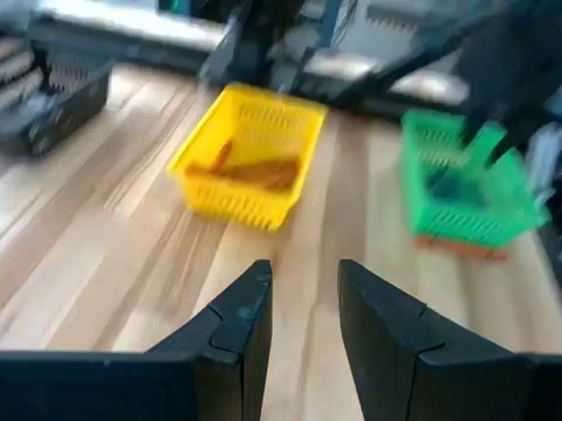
From the camera, the point at (406, 90) is more distant than the yellow tray located at (248, 151) by 11 cm.
The estimated depth of the point at (74, 312) from the camera is 28 cm.
The vector from the point at (36, 191) to the yellow tray located at (248, 151) has a length of 22 cm.
The point at (166, 131) and the point at (507, 228) differ in depth, and the closer of them is the point at (507, 228).
